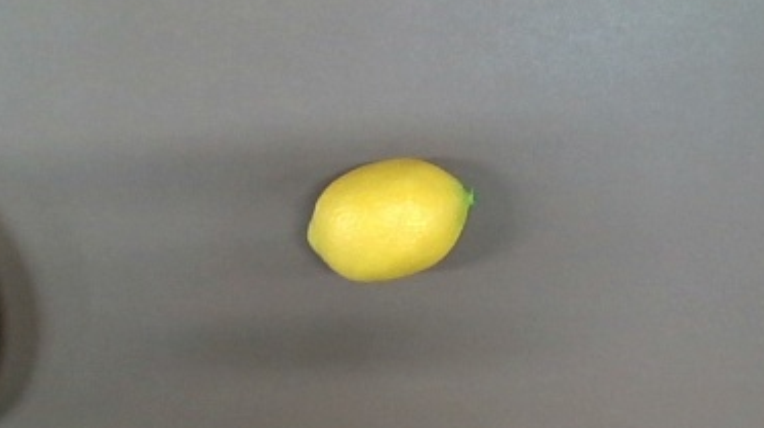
What gripper opening do I need for the lemon?

about 77 millimeters

